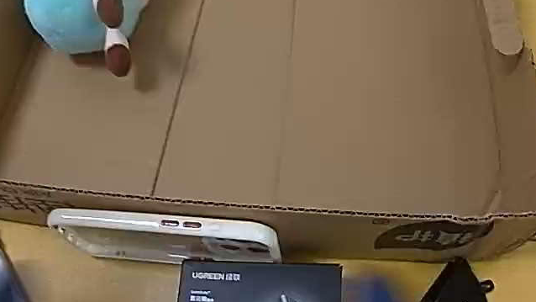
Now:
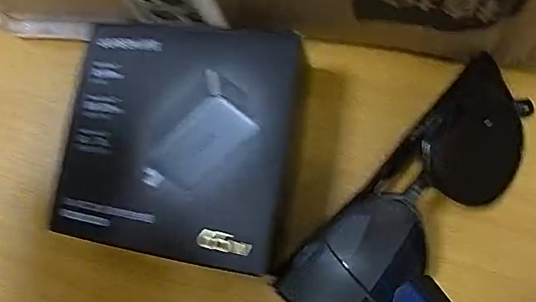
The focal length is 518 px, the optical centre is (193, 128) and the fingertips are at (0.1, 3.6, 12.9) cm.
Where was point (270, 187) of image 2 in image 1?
out of view
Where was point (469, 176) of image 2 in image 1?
out of view
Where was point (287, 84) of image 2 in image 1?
[335, 299]
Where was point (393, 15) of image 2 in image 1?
[402, 245]
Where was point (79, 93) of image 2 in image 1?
out of view
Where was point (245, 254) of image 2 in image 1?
out of view
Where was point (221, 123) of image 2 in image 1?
out of view
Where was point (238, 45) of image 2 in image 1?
[298, 274]
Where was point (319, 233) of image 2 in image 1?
out of view
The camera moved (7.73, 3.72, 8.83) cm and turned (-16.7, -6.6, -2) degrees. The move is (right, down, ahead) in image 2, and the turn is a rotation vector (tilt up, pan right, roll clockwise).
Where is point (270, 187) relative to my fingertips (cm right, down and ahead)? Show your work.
In image 1: out of view, so can't triangulate
Estimated depth ~ 19.4 cm
Right of the camera = (x - centre x) * depth / focal length = (270 - 193) * 19.4 / 518 = 2.9 cm
Down from the camera = (y - centre y) * depth / focal length = (187 - 128) * 19.4 / 518 = 2.2 cm
Offset = (right, down, depth) - fingertips = (2.9, 2.2, 19.4) - (0.1, 3.6, 12.9) = (2.8, -1.4, 6.5) cm
If I closed now, would that point be between the fingertips? no
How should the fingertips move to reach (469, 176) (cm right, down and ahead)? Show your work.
In image 1: out of view, so can't triangulate
Estimated depth ~ 19.7 cm
Right of the camera ~ 11.7 cm
Down from the camera ~ 2.0 cm
Offset = (right, down, depth) - fingertips = (11.7, 2.0, 19.7) - (0.1, 3.6, 12.9) = (11.6, -1.6, 6.8) cm
If I closed now, would that point be between the fingertips? no
